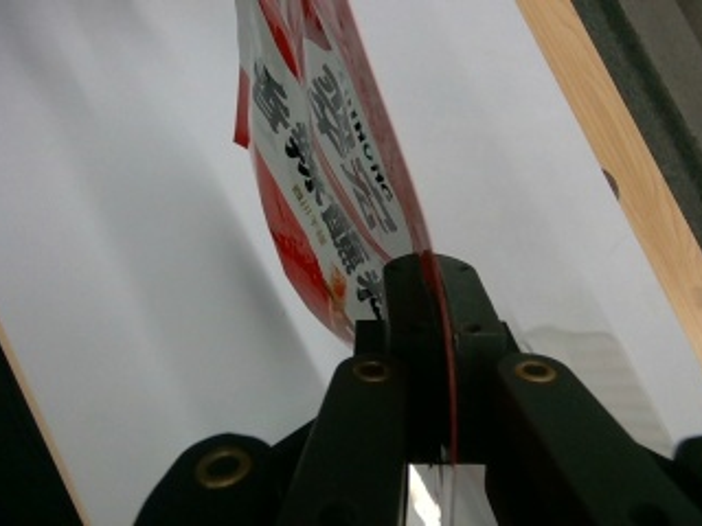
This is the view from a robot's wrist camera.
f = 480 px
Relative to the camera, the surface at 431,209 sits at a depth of 0.40 metres.
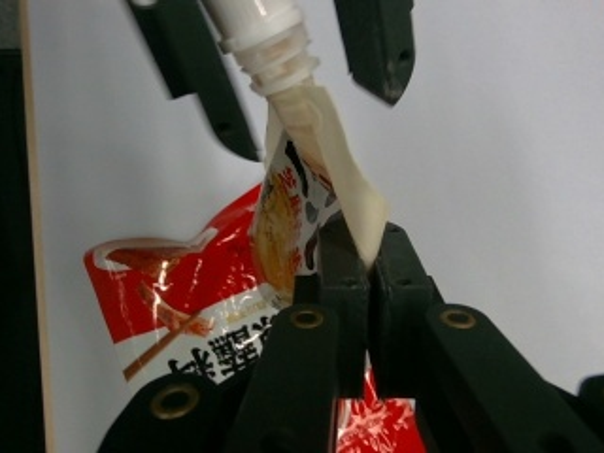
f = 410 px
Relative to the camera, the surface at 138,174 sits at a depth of 0.28 metres.
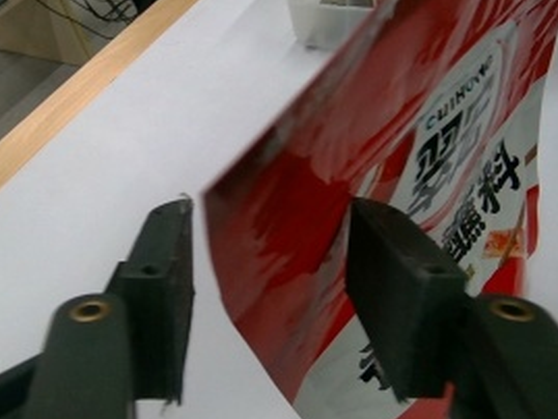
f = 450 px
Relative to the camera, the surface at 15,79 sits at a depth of 1.61 metres.
